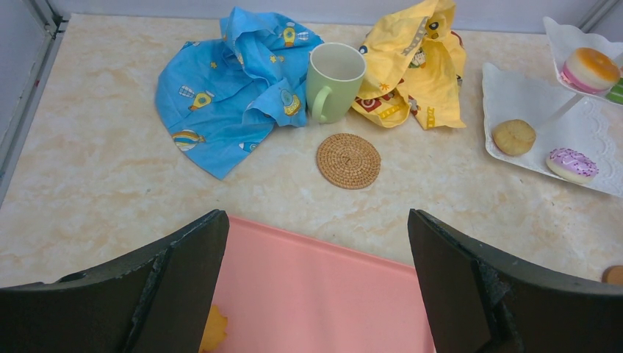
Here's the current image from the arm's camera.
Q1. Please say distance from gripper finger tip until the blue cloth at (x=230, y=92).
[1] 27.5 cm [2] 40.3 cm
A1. 2

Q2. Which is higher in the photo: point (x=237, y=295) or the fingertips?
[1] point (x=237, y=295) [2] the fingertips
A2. 2

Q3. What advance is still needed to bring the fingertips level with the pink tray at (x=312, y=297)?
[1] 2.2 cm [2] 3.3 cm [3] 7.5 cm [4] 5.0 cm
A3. 4

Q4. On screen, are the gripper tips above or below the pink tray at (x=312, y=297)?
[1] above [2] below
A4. 1

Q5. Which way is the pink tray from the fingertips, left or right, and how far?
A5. 0.5 cm to the left

